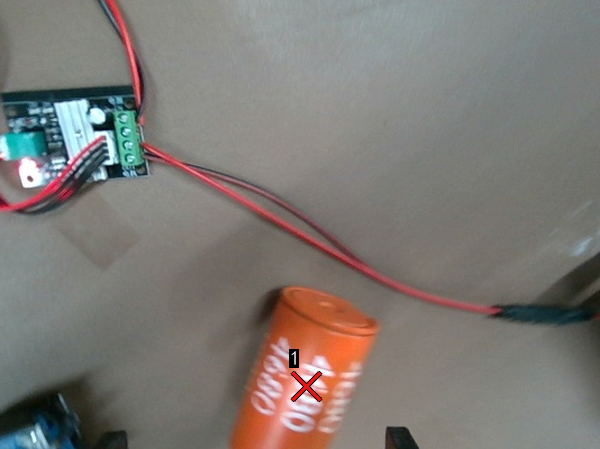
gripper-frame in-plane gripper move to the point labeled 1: 1.8 centimeters to the right and 1.4 centimeters up
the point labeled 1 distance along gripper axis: 1.8 centimeters
